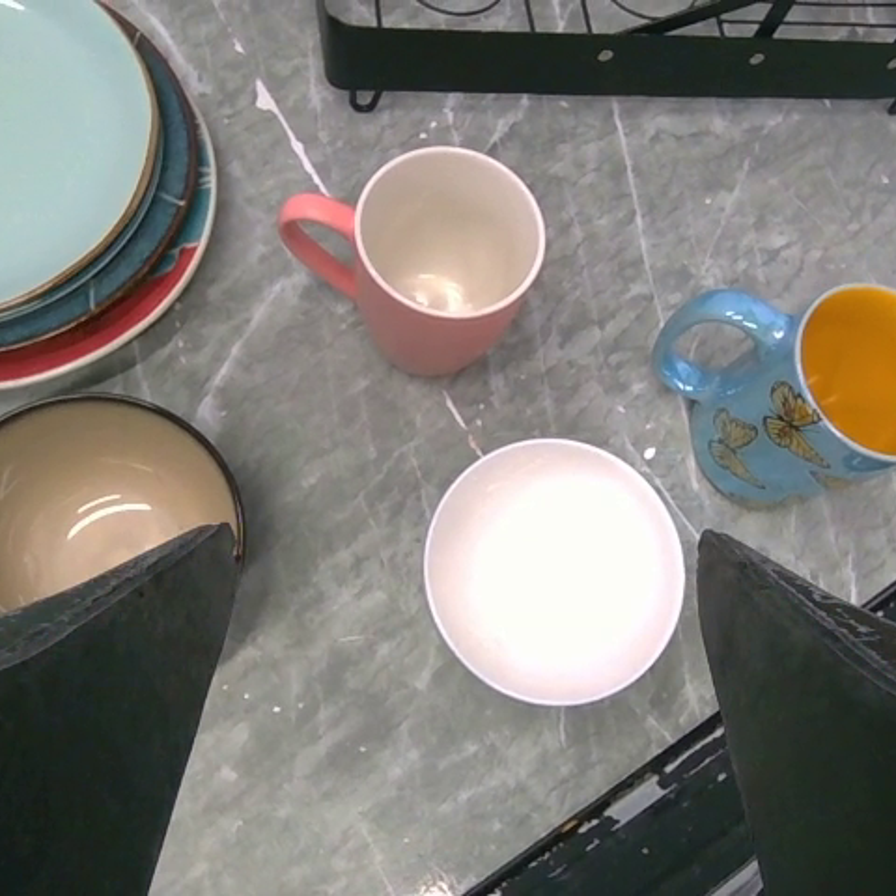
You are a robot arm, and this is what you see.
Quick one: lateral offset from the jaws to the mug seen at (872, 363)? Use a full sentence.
The off-center distance of the mug seen at (872, 363) from the gripper centerline is 19 cm right.

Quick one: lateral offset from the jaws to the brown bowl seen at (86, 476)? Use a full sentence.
The off-center distance of the brown bowl seen at (86, 476) from the gripper centerline is 17 cm left.

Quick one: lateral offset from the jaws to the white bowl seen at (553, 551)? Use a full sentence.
The off-center distance of the white bowl seen at (553, 551) from the gripper centerline is 3 cm right.

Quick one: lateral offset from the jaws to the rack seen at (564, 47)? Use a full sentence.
The off-center distance of the rack seen at (564, 47) from the gripper centerline is 4 cm right.

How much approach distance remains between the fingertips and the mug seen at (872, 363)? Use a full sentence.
Moving straight along its axis, the tool tip reaches the level of the mug seen at (872, 363) after 21 cm.

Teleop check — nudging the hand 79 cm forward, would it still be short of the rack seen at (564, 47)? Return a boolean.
false

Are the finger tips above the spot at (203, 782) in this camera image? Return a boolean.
True.

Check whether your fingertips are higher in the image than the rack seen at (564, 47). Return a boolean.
False.

